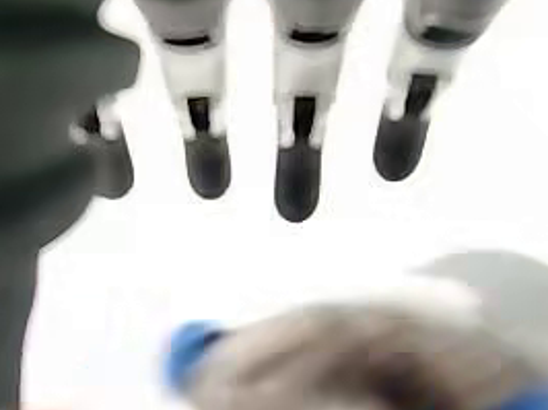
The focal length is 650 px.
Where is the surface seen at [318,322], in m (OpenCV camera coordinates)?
(0.008, 0.021, 0.114)

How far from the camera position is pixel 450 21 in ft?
0.356

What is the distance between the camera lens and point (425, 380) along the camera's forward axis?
0.104 m

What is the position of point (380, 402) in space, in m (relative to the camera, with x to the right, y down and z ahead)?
(0.018, 0.032, 0.104)

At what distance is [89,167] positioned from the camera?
6.6 centimetres

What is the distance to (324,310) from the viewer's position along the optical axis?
11.7 centimetres

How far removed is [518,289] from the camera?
215mm

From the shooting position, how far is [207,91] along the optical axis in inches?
5.48

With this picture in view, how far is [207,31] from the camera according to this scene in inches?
4.38

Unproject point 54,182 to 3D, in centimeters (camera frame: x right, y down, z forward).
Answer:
(-2.0, -0.2, 6.0)

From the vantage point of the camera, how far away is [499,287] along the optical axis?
0.216 meters

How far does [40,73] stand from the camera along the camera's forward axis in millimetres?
54
